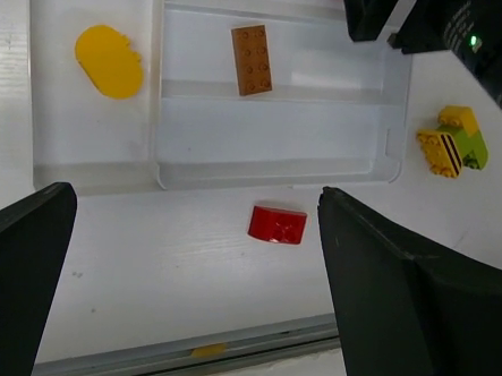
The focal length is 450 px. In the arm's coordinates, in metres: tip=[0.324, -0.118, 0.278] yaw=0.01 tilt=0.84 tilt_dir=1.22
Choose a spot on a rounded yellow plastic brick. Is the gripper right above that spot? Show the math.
Rounded yellow plastic brick: pixel (108, 58)
Going straight down, the gripper lands at: (95, 132)
Offset right in the image ~ 0.008 m
Offset up in the image ~ 0.062 m
Image right, in the arm's axes = (cos(yaw), sin(yaw)) = (cos(0.01), sin(0.01)) = (1.000, 0.010)
Image up, in the arm's axes = (-sin(yaw), cos(yaw)) = (-0.010, 1.000)
Move = offset right * image right + offset up * image up = 0.008 * (1.000, 0.010) + 0.062 * (-0.010, 1.000) = (0.007, 0.062) m
Target = tip + move = (0.324, -0.118) + (0.007, 0.062) = (0.331, -0.056) m
Distance to move = sqrt(0.007**2 + 0.062**2) = 0.062 m
Lined up (within 0.02 m)? 0.062 >= 0.02, so no
